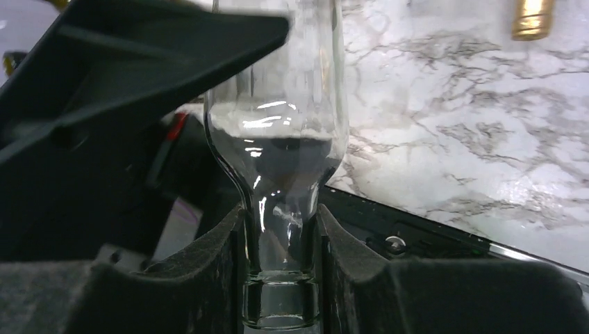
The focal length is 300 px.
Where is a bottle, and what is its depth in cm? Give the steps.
Position in the image: (276, 113)
Opposite edges: (221, 165), (338, 165)
Size in the image = 338 - 221 = 117 px
True size ≈ 5.0 cm
Depth = focal length · true size / size in the image = 300 · 5.0 / 117 = 12.8 cm
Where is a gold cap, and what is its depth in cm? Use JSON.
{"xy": [533, 22], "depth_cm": 25.5}
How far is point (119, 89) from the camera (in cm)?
10.3
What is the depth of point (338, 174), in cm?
44.0
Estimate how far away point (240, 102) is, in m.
0.122
